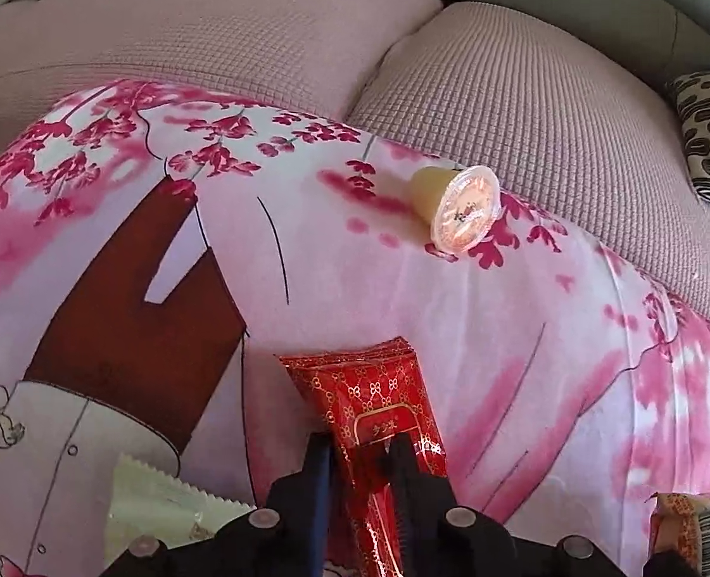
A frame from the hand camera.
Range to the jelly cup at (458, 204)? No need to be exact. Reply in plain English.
Seen from the camera, the jelly cup at (458, 204) lies at a depth of 7 inches.

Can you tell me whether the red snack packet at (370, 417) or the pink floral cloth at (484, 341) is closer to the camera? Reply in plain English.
In the comparison between the red snack packet at (370, 417) and the pink floral cloth at (484, 341), the closer to the camera is the red snack packet.

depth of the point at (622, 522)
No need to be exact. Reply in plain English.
The picture puts the point at (622, 522) at a depth of 5 inches.

